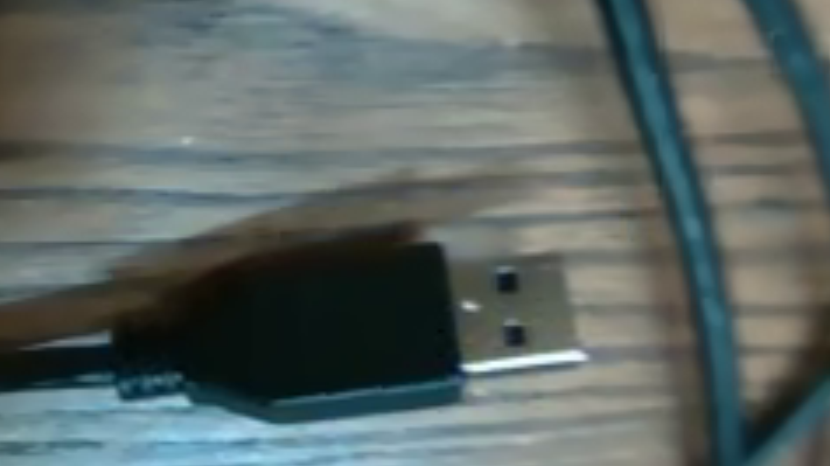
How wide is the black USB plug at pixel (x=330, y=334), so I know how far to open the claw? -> 0.7 inches.
